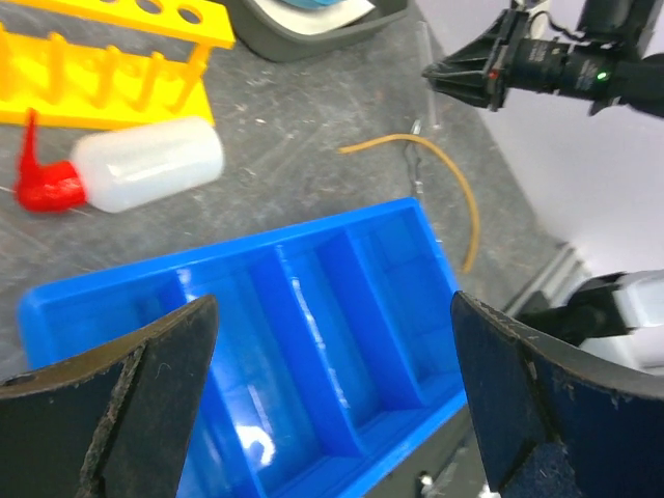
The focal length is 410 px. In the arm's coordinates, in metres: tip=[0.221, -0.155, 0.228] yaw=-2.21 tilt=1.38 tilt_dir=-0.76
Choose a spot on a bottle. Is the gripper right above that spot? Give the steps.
Bottle: at (122, 170)
Going straight down, the gripper lands at: (183, 379)
Error right in the picture ≈ -0.079 m
Error up in the picture ≈ 0.135 m
Picture right, in the arm's axes = (cos(yaw), sin(yaw)) = (cos(-2.21), sin(-2.21)) = (-0.597, -0.803)
Picture up, in the arm's axes = (-sin(yaw), cos(yaw)) = (0.803, -0.597)
Move = error right · picture right + error up · picture up = -0.079 · (-0.597, -0.803) + 0.135 · (0.803, -0.597) = (0.156, -0.017) m
Goal = tip + move = (0.221, -0.155) + (0.156, -0.017) = (0.377, -0.172) m
Distance to move = √(0.156² + (-0.017)²) = 0.157 m
Lined up (within 0.02 m)? 0.157 ≥ 0.02, so no
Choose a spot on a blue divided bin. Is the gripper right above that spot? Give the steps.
Blue divided bin: at (322, 391)
Going straight down, the gripper lands at: (183, 379)
Error right in the picture ≈ 0.101 m
Error up in the picture ≈ -0.006 m
Picture right, in the arm's axes = (cos(yaw), sin(yaw)) = (cos(-2.21), sin(-2.21)) = (-0.597, -0.803)
Picture up, in the arm's axes = (-sin(yaw), cos(yaw)) = (0.803, -0.597)
Move = error right · picture right + error up · picture up = 0.101 · (-0.597, -0.803) + (-0.006) · (0.803, -0.597) = (-0.065, -0.078) m
Goal = tip + move = (0.221, -0.155) + (-0.065, -0.078) = (0.156, -0.233) m
Distance to move = √((-0.065)² + (-0.078)²) = 0.102 m
Lined up (within 0.02 m)? 0.102 ≥ 0.02, so no
